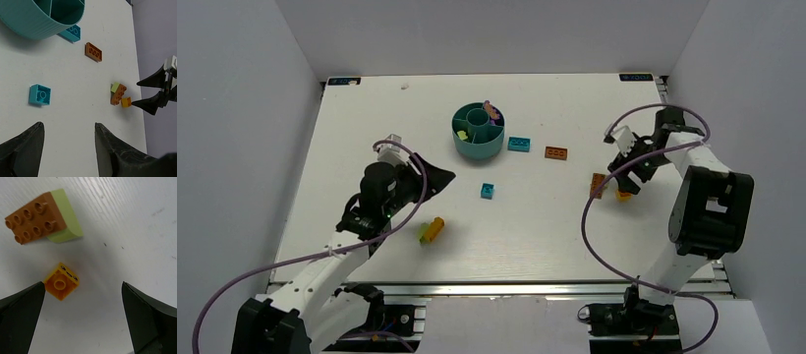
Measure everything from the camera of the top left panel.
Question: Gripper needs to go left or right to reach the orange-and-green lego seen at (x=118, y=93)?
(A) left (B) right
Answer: (B)

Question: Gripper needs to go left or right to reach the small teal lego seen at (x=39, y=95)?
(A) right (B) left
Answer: (B)

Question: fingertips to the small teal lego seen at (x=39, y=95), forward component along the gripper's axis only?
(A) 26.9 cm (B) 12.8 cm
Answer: (B)

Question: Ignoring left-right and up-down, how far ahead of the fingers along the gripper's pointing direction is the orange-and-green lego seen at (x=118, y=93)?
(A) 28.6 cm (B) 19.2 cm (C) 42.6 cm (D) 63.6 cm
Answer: (A)

